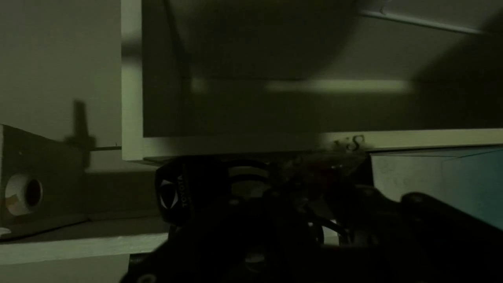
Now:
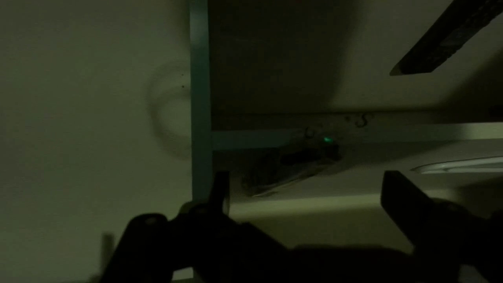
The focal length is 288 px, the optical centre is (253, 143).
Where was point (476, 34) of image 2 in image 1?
out of view
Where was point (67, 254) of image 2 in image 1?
[43, 115]
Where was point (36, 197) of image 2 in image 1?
[8, 61]
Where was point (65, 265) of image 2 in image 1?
[42, 125]
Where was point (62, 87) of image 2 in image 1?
out of view
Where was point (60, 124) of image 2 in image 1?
out of view
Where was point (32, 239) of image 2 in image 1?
[8, 100]
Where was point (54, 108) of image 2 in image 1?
out of view
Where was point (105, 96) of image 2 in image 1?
out of view
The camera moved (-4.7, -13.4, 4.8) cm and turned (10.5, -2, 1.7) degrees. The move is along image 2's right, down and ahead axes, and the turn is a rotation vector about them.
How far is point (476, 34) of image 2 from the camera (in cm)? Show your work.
Same point in image 1: out of view, so can't triangulate
Depth by eye ~ 38.7 cm
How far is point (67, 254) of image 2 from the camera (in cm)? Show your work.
Same point in image 1: (43, 115)
Lens distortion: small
With the camera's turn undone = (43, 115) rotated by (-10.5, 2, -1.7) degrees = (58, 174)
Shift in y = 174 - 254 = -80 px
Pixels from centre = 174 - 143 = 31 px
Depth = (focal length * move down - pixels from centre * move ahead) / shift = (288 * (-13.4) - 31 * 4.8) / (-80) = (-3859.2 - 148.8) / (-80) = -4008 / (-80) = 50.1 cm
